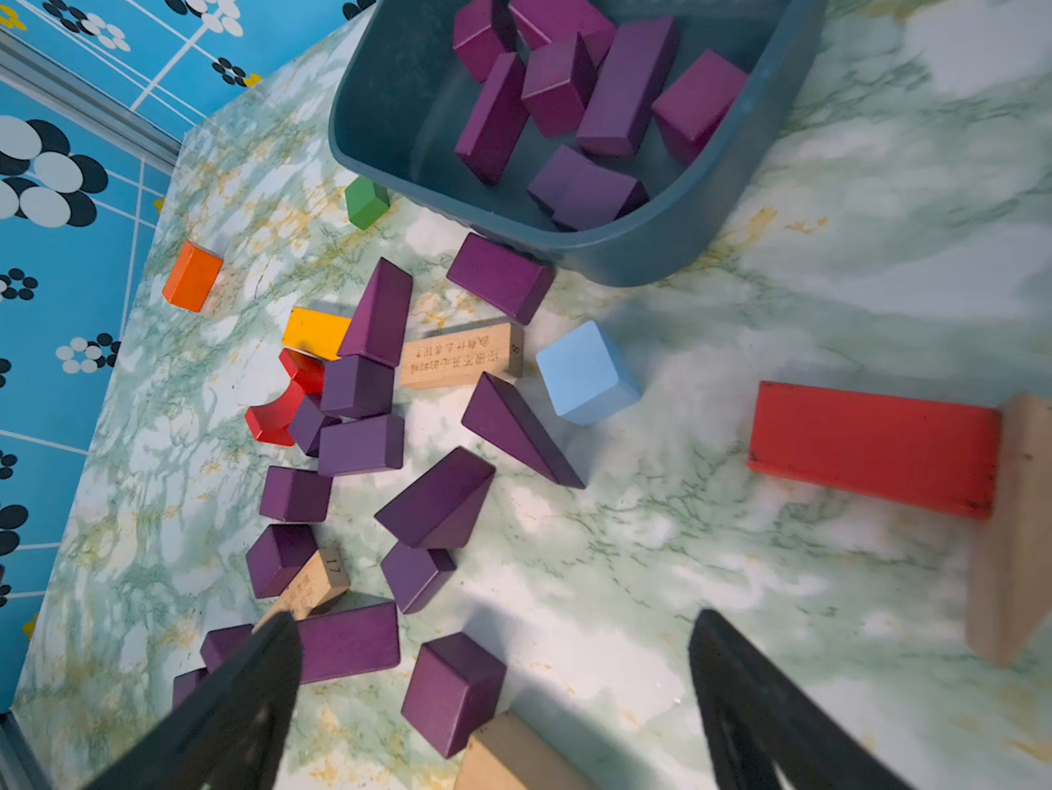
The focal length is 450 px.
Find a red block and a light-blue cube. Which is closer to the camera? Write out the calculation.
Red block: at (895, 449), depth ≈ 13.8 cm
Light-blue cube: at (593, 387), depth ≈ 17.8 cm
Compare the depths: 13.8 < 17.8
Answer: red block
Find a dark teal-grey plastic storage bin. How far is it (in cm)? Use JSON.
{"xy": [406, 93], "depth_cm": 30.2}
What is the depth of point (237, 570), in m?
0.32
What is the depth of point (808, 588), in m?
0.15
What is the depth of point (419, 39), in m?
0.29
